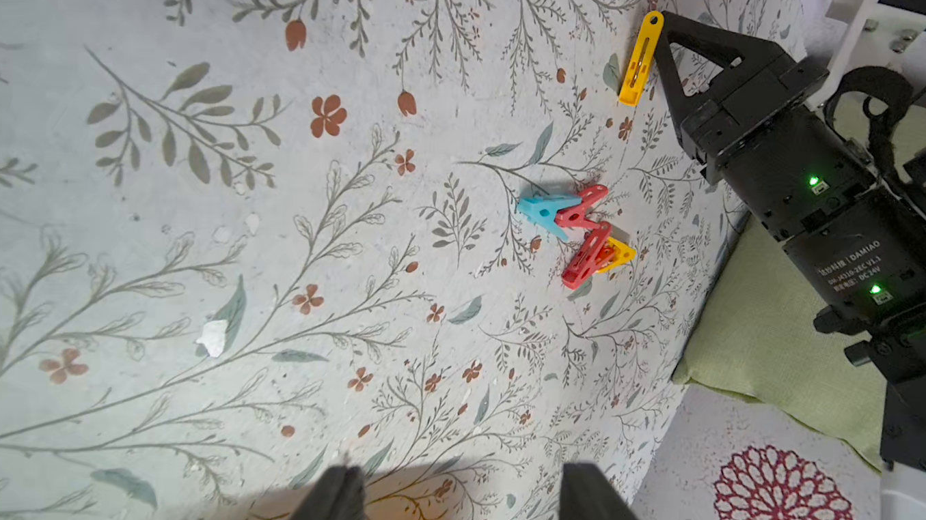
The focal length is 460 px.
In the photo, the teal-blue plastic clothespin near (543, 206) is found to the right of the gripper.
The lateral correction needed for the red clothespin near (584, 263) is to the right.
Projected onto the approach axis, the distance from the fingertips to the teal-blue plastic clothespin near (543, 206) comes to 20.1 cm.
